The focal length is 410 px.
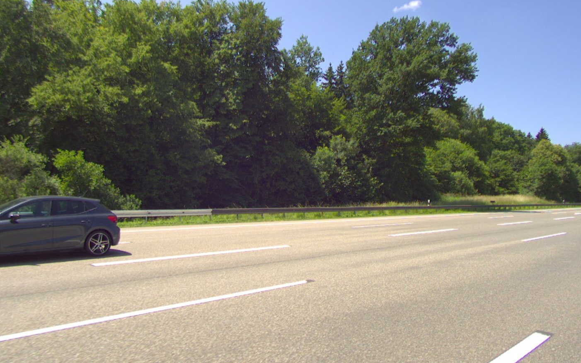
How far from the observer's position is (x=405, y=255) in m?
10.8

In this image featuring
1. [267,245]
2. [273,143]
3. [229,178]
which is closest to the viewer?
[267,245]

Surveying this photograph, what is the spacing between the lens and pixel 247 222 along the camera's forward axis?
2297 cm

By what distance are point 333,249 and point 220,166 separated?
2518cm

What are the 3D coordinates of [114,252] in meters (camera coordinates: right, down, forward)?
(-4.50, 1.75, 10.12)

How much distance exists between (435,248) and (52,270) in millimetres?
10243

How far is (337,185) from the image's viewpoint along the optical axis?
47736 mm

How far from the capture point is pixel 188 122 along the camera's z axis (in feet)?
114

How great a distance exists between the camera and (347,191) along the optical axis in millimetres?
49948

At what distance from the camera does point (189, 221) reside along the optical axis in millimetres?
21468

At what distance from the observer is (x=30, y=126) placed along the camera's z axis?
2390 cm

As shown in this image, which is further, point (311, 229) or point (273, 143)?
point (273, 143)

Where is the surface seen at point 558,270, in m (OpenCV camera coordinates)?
(5.50, 1.79, 9.11)

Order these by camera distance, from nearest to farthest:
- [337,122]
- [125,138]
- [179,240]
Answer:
[179,240], [125,138], [337,122]

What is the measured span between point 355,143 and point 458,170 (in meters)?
39.7

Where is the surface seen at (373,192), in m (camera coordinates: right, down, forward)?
(9.98, 1.36, 51.60)

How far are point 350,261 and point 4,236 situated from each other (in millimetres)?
7663

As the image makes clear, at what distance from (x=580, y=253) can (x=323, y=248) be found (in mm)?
6847

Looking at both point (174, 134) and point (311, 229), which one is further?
point (174, 134)

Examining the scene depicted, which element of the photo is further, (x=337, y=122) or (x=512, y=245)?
(x=337, y=122)

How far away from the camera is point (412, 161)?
202ft

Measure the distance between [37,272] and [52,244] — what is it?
1.52 meters

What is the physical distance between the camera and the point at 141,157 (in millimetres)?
30024
